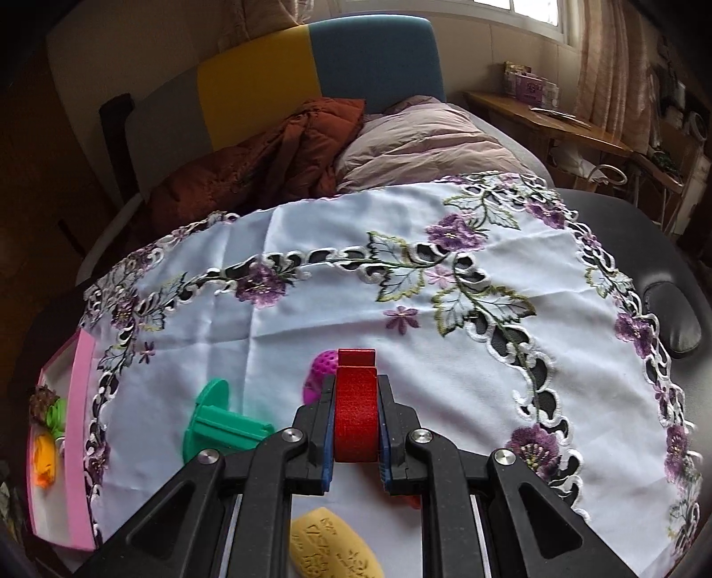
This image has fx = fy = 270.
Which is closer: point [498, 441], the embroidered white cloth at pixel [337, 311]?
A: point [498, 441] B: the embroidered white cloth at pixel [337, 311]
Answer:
A
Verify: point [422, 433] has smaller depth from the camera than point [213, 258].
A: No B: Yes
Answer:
B
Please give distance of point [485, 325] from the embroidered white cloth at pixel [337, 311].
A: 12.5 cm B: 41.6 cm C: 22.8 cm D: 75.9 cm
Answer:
A
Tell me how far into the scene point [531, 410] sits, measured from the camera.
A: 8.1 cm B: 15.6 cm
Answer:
B
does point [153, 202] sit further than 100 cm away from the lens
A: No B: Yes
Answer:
A
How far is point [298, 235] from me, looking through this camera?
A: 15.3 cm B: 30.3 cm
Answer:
B
